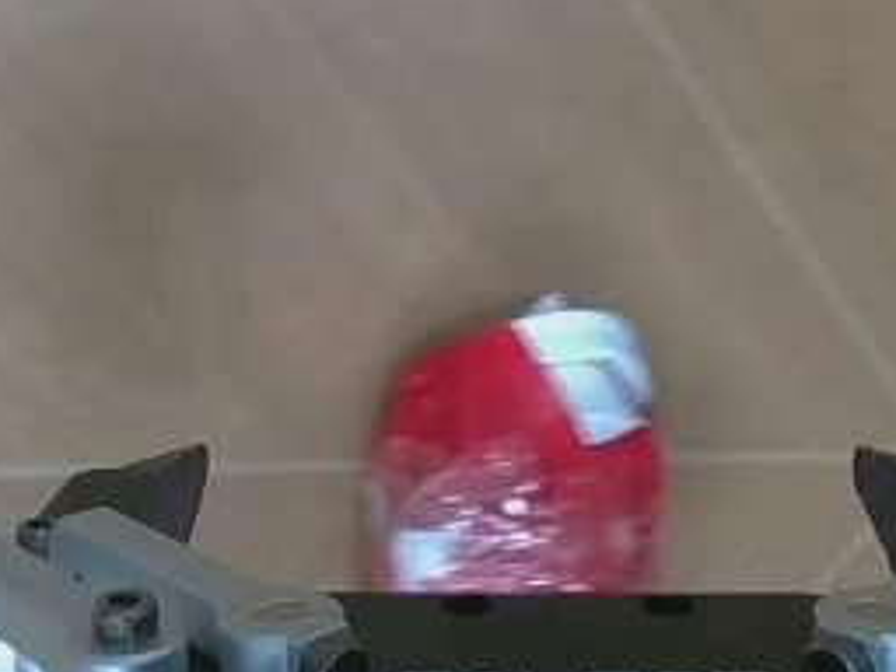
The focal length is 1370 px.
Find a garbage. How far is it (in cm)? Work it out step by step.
Position in the image: (516, 453)
Edges: (369, 446), (659, 446)
Size in the image = 659 - 369 = 290 px
Physical size ~ 5.2 cm
Depth = focal length * physical size / size in the image = 1370 * 5.2 / 290 = 24.6 cm
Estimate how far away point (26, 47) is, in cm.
22.4
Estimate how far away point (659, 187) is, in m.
0.274
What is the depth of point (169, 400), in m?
0.240
